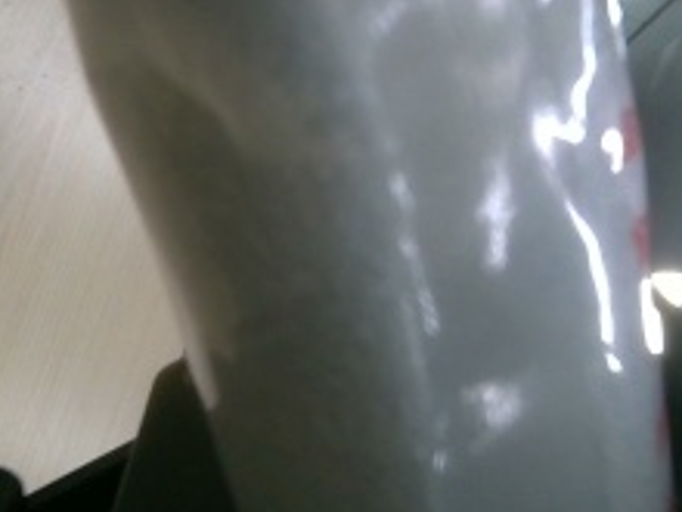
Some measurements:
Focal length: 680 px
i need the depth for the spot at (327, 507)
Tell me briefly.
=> It's about 6.3 centimetres away.
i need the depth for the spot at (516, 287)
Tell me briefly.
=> It's about 6.1 centimetres away.
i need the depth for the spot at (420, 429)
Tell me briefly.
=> It's about 6.1 centimetres away.
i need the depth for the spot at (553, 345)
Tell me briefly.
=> It's about 6.1 centimetres away.
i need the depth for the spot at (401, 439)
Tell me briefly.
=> It's about 6.1 centimetres away.
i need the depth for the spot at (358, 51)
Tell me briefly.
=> It's about 5.4 centimetres away.
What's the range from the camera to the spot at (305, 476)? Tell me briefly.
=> Roughly 6.3 centimetres from the viewpoint.
